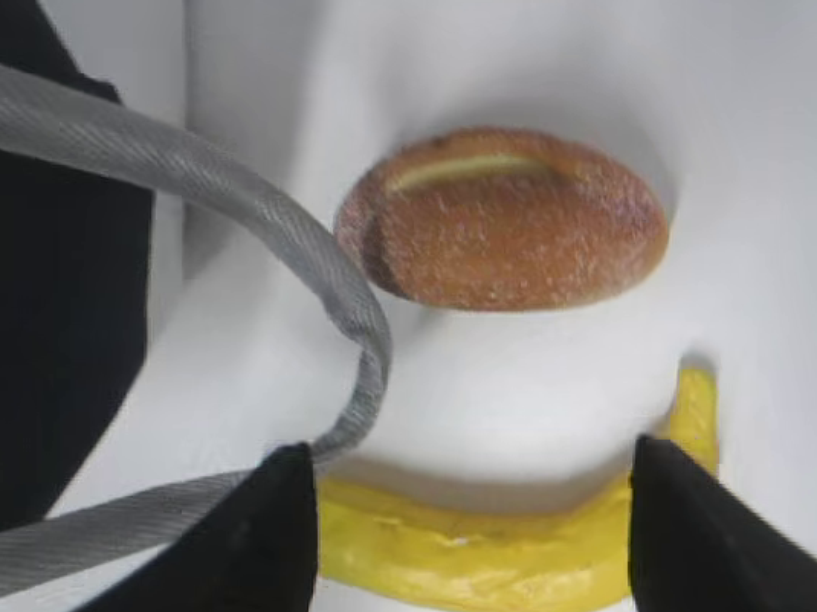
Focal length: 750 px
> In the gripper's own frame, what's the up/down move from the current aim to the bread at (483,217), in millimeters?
Up by 10 mm
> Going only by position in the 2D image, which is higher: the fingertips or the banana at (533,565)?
The fingertips
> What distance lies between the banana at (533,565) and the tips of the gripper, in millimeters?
162 mm
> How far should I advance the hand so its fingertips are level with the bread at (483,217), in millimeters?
132 mm
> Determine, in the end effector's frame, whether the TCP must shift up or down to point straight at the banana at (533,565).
Down
